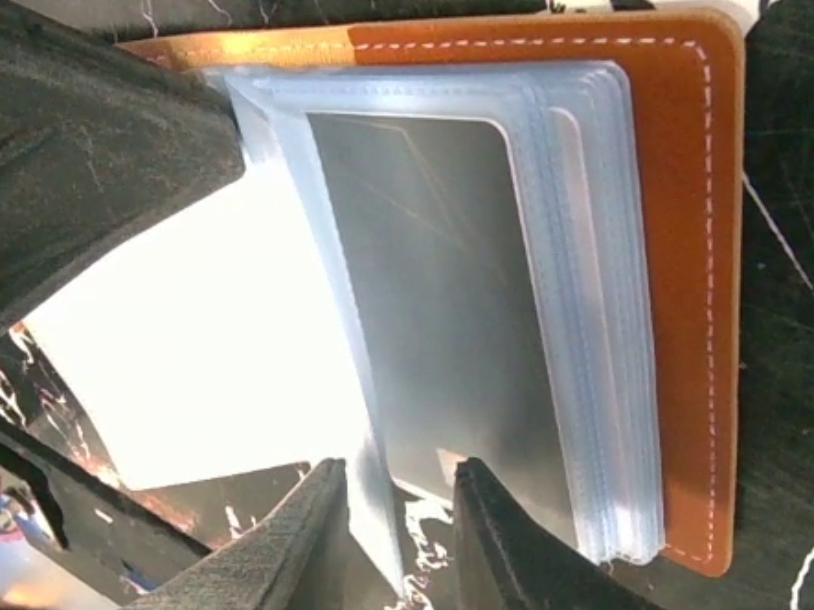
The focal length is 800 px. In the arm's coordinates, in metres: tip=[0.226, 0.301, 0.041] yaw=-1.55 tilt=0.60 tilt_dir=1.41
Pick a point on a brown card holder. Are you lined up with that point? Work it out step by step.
Brown card holder: pixel (673, 48)
Where the gripper would land if it went straight down: (434, 426)
Offset right in the image ~ 0.027 m
Offset up in the image ~ 0.078 m
Image right, in the arm's axes = (cos(yaw), sin(yaw)) = (cos(-1.55), sin(-1.55)) = (0.021, -1.000)
Image up, in the arm's axes = (-sin(yaw), cos(yaw)) = (1.000, 0.021)
Move = offset right * image right + offset up * image up = 0.027 * (0.021, -1.000) + 0.078 * (1.000, 0.021) = (0.079, -0.025) m
New position = tip + move = (0.226, 0.301) + (0.079, -0.025) = (0.305, 0.276) m
Length of the move = sqrt(0.079**2 + (-0.025)**2) = 0.083 m
Lined up (within 0.02 m)? 0.083 >= 0.02, so no
